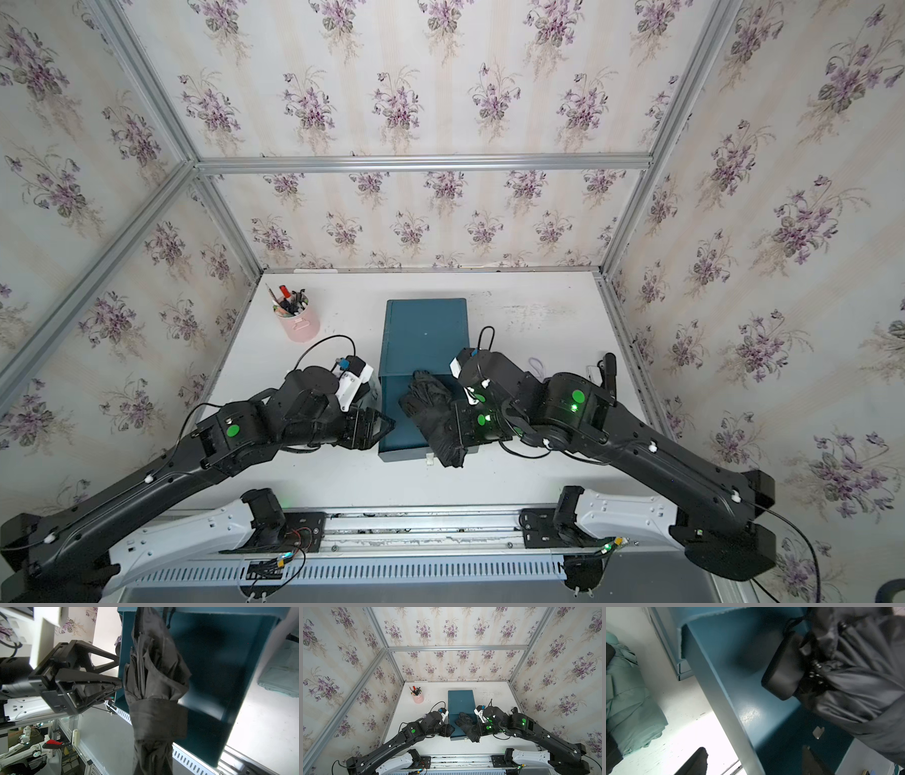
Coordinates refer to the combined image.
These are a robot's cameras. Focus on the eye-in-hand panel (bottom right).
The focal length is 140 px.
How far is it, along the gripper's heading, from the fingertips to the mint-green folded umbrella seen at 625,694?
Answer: 8.6 centimeters
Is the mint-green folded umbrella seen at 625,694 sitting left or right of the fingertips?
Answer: Left
